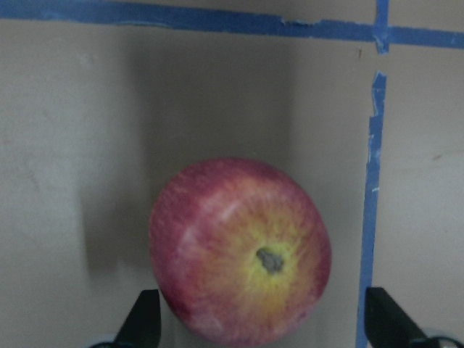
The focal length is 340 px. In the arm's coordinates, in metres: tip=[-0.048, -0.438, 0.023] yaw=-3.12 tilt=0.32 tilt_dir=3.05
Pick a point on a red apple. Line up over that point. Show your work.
Red apple: at (239, 250)
Spot straight below the gripper: (260, 295)
Gap right in the image ≈ -0.021 m
Gap up in the image ≈ 0.037 m
Image right, in the arm's axes = (cos(yaw), sin(yaw)) = (cos(-3.12), sin(-3.12)) = (-1.000, -0.022)
Image up, in the arm's axes = (-sin(yaw), cos(yaw)) = (0.022, -1.000)
Move = gap right × image right + gap up × image up = -0.021 × (-1.000, -0.022) + 0.037 × (0.022, -1.000) = (0.022, -0.037) m
New position = tip + move = (-0.048, -0.438) + (0.022, -0.037) = (-0.026, -0.475) m
Distance to move = √(0.022² + (-0.037)²) = 0.043 m
Lined up already (within 0.02 m)? 0.043 ≥ 0.02, so no
